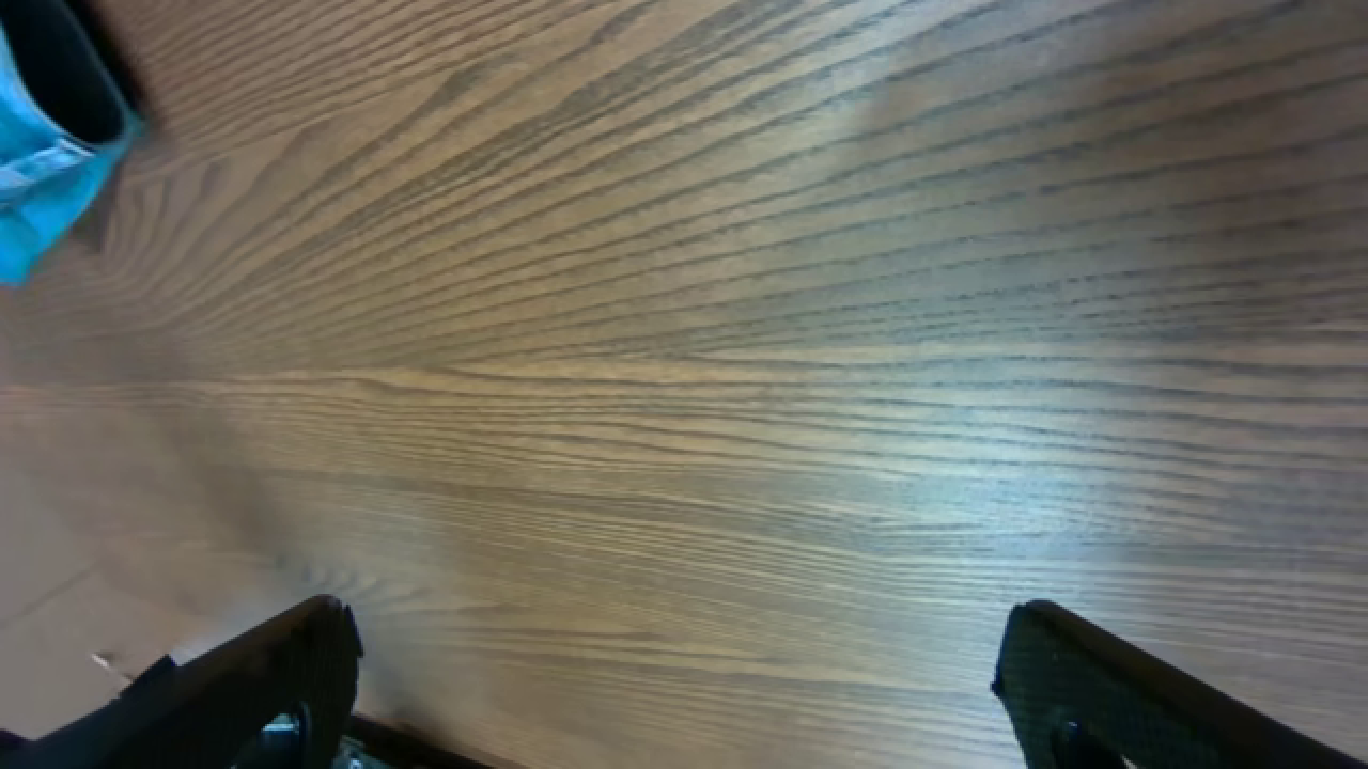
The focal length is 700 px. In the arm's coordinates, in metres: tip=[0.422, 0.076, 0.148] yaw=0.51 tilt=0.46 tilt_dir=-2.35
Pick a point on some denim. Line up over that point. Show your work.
Denim: at (54, 167)
Where the gripper would land: (896, 257)
Gap right in the image ≈ -0.413 m
Gap up in the image ≈ -0.012 m (measured parallel to the ground, though from here the point appears above the landing spot)
Image right, in the arm's axes = (cos(yaw), sin(yaw)) = (cos(0.51), sin(0.51)) = (0.873, 0.488)
Image up, in the arm's axes = (-sin(yaw), cos(yaw)) = (-0.488, 0.873)
Move = gap right * image right + gap up * image up = -0.413 * (0.873, 0.488) + (-0.012) * (-0.488, 0.873) = (-0.355, -0.212) m
New position = tip + move = (0.422, 0.076) + (-0.355, -0.212) = (0.067, -0.136) m
Distance to move = sqrt((-0.355)^2 + (-0.212)^2) = 0.413 m
Already lined up (within 0.02 m)? 0.413 >= 0.02, so no
